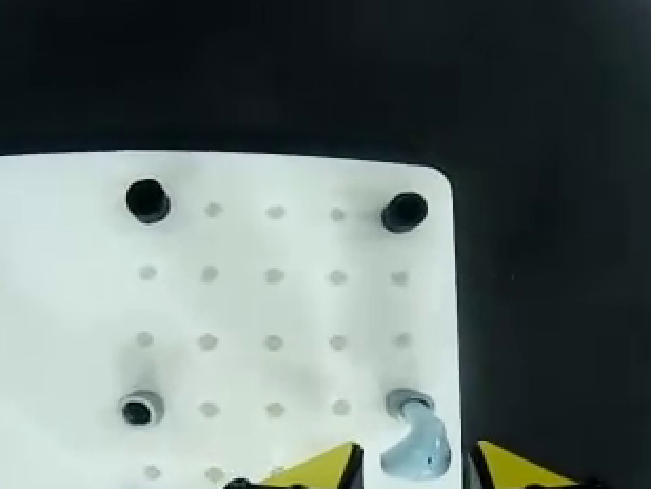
Question: depth from camera for the surface at <262, 5>
(in cm) Reply in plain English.
Answer: Looking through the camera, the surface at <262, 5> is about 16.2 centimetres away.

Question: Are the camera and the surface at <222, 433> less than 30 centimetres apart?
Answer: Yes.

Question: Which one is less deep in the scene, the surface at <142, 17> or the surface at <266, 317>? Reply in plain English.
Answer: Of the surface at <142, 17> and the surface at <266, 317>, the camera is closer to the surface at <266, 317>.

Question: What's the z-distance of the surface at <510, 258> from the camera (cm)? Reply in plain English.
Answer: The depth at the surface at <510, 258> is 15.3 centimetres.

Question: Give me the range from the camera to the surface at <584, 350>. (in cm) Reply in plain English.
Answer: Judging by eye, the surface at <584, 350> is 15.0 centimetres from the camera.

